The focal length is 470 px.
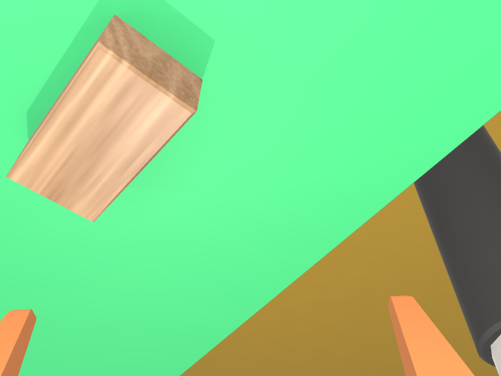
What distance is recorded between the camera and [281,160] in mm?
265

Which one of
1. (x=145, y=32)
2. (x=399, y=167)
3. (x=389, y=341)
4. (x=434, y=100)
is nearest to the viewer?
(x=145, y=32)

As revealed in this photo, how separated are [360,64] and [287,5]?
4.6 centimetres

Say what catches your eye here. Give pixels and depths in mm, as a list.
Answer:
- block [108,122]: 211 mm

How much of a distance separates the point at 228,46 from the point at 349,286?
4.510 feet

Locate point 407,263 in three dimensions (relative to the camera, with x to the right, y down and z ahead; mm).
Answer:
(473, 228, 1423)

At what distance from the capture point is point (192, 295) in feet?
1.146

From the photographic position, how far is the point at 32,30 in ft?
0.711

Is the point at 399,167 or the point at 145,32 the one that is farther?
the point at 399,167

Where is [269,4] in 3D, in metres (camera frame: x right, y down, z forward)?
(0.008, -0.081, 0.207)

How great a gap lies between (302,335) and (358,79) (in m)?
1.578

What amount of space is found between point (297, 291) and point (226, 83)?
1354 millimetres

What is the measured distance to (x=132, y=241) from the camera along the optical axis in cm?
31.1

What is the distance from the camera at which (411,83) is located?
0.762ft

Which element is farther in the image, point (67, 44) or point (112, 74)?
point (67, 44)

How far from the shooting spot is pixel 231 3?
0.207 metres

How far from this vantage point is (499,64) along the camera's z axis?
0.737 ft

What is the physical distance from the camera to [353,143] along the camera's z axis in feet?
0.841
